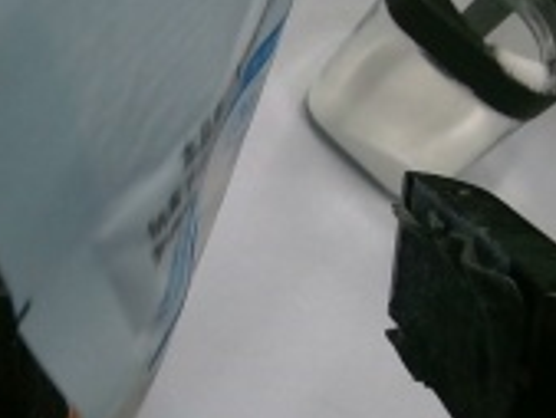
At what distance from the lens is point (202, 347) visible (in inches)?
9.60

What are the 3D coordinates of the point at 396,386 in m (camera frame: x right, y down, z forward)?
(0.042, 0.066, 0.274)

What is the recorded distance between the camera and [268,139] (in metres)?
0.306

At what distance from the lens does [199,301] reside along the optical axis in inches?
9.93

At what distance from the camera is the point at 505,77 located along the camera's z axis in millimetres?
260

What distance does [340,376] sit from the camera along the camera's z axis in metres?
0.264

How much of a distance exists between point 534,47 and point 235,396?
0.179m

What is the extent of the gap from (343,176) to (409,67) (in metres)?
0.058

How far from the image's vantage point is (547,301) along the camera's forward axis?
0.250 feet

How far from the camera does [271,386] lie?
249 millimetres

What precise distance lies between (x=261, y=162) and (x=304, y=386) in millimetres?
94

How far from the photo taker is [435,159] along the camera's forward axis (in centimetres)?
29.9

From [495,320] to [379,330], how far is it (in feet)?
0.668

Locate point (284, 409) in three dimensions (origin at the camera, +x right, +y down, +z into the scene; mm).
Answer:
(1, 69, 247)
